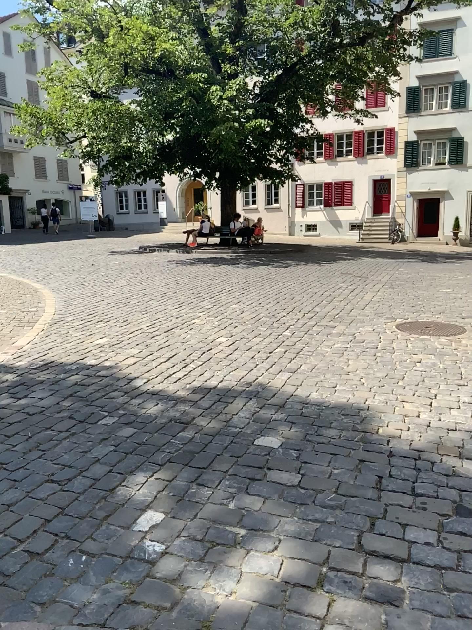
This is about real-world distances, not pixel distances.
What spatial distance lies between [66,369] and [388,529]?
3407 millimetres

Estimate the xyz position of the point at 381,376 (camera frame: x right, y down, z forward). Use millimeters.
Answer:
(1235, 543, 4496)

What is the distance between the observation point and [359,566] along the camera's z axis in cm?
219

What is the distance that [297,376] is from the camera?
4566mm

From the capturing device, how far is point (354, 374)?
457cm

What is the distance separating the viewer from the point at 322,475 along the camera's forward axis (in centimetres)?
293

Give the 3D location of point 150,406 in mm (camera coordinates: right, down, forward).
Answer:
(-664, 708, 4000)

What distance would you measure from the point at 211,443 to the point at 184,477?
46cm

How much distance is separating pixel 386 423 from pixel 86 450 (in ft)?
6.55

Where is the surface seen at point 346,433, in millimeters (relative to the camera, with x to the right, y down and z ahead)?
(725, 792, 3465)

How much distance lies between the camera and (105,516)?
2578 millimetres

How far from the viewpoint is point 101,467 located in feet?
10.0

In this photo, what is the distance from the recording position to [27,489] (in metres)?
2.83

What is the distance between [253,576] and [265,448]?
1166mm

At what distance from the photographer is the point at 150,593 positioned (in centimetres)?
206

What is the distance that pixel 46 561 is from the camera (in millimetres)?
2273

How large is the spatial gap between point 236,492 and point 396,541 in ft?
2.75
